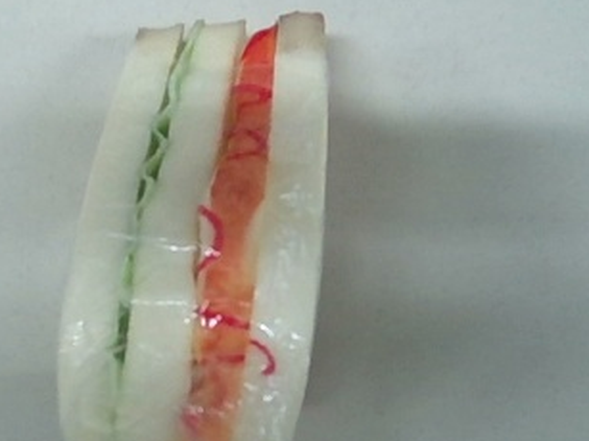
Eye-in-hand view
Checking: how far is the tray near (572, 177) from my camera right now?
Estimated at 22.2cm.
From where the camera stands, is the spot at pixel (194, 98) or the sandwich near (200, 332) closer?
Looks like the sandwich near (200, 332).
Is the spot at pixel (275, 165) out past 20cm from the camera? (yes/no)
no
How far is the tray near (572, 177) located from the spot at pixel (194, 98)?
Best guess: 11.8cm.
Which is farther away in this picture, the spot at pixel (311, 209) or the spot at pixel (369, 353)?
Farther: the spot at pixel (369, 353)
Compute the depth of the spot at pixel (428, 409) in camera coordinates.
Maybe 24.1cm.
